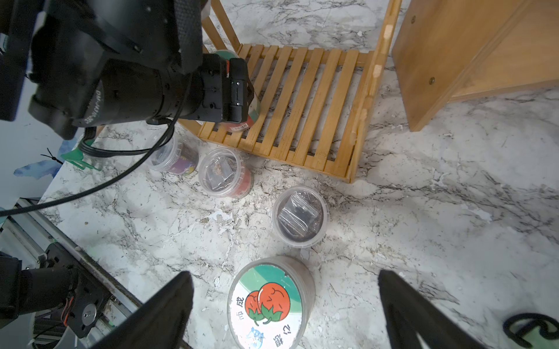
<question>Looking at this photo, what's the depth of the spot at (435,297), in metres? Leave out the unit.</question>
<answer>0.230</answer>
<question>How far does the spot at (165,30) lie from the point of view of this shot, in metres? Leave out the unit.</question>
<answer>0.110</answer>
<question>Find the difference in distance from the camera, the spot at (259,48) versus the spot at (511,300). Use metres. Leave out the unit.</question>
<answer>0.185</answer>
<question>Say which is more distant from the camera: the spot at (316,89) or the spot at (319,182).</question>
<answer>spot at (316,89)</answer>
<question>The spot at (223,37) is how far from the camera, in metres? Leave out the unit.</question>
<answer>0.462</answer>
